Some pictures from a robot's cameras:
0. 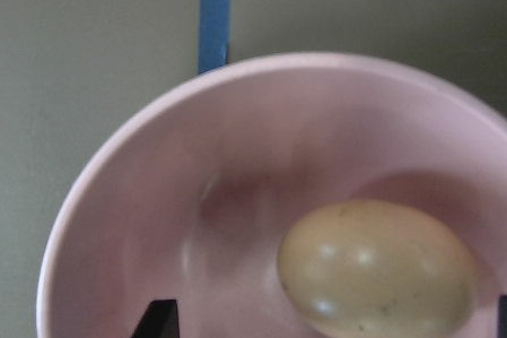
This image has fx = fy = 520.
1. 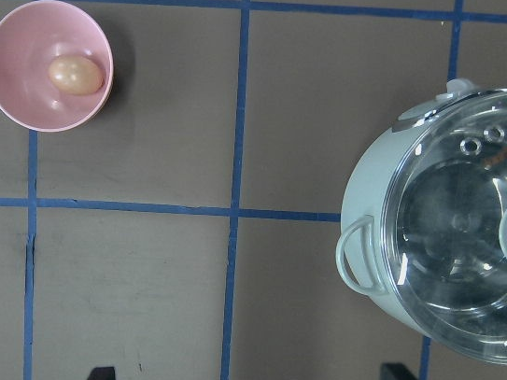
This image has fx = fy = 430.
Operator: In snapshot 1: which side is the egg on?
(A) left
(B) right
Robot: A
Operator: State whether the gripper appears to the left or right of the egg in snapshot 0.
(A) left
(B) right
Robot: A
